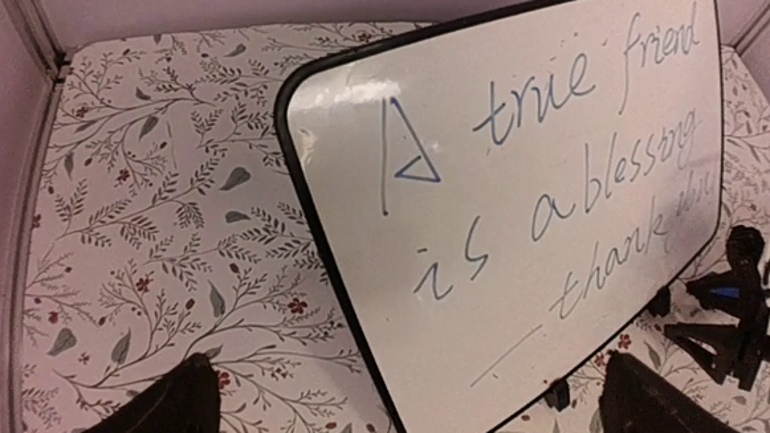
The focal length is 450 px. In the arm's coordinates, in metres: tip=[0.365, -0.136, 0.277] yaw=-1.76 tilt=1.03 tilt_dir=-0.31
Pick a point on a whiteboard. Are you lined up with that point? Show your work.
Whiteboard: at (506, 171)
Where the gripper would land if it went straight down: (343, 403)
Offset right in the picture ~ 0.077 m
Offset up in the picture ~ 0.124 m
Picture right, in the arm's axes = (cos(yaw), sin(yaw)) = (cos(-1.76), sin(-1.76)) = (-0.188, -0.982)
Picture up, in the arm's axes = (-sin(yaw), cos(yaw)) = (0.982, -0.188)
Move = offset right * picture right + offset up * picture up = 0.077 * (-0.188, -0.982) + 0.124 * (0.982, -0.188) = (0.107, -0.099) m
Goal = tip + move = (0.365, -0.136) + (0.107, -0.099) = (0.472, -0.235) m
Length of the move = sqrt(0.107**2 + (-0.099)**2) = 0.146 m
Lined up (within 0.02 m)? 0.146 >= 0.02, so no
